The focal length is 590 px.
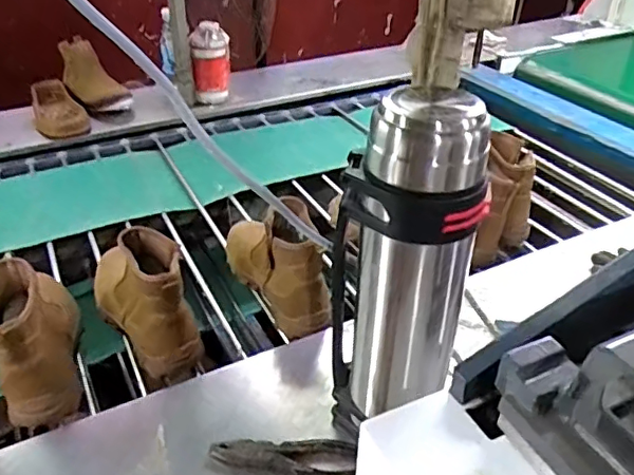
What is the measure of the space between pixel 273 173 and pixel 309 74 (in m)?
0.371

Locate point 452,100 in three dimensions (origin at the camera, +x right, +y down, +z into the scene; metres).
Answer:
(0.115, -0.116, 0.506)

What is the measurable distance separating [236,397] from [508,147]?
0.681 m

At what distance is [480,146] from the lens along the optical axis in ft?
1.641

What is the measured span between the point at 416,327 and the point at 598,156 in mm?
1110

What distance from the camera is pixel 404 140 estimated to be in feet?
1.657

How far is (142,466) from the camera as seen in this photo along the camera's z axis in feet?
2.213

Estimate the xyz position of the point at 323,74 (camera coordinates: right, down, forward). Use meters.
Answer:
(0.021, -0.507, 1.848)

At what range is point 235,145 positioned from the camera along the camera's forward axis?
5.344 ft

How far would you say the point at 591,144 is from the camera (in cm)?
154.0

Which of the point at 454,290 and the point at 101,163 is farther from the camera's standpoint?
the point at 101,163

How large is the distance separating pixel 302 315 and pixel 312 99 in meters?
1.032

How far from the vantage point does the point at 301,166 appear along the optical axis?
5.638 ft

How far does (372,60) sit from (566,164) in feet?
2.280

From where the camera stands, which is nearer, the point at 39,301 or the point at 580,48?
the point at 39,301

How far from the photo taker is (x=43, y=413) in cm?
75.5

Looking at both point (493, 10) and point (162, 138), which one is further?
point (162, 138)

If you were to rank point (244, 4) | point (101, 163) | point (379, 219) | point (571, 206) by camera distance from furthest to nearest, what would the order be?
point (244, 4)
point (101, 163)
point (571, 206)
point (379, 219)

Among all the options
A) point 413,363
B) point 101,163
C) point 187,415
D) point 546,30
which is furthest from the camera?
point 546,30

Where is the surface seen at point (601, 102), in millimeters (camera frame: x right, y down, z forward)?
(860, -407, 1797)

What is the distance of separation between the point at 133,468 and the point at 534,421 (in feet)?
1.445

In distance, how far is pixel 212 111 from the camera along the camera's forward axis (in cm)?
167.7

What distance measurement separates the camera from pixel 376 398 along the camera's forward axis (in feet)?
2.196
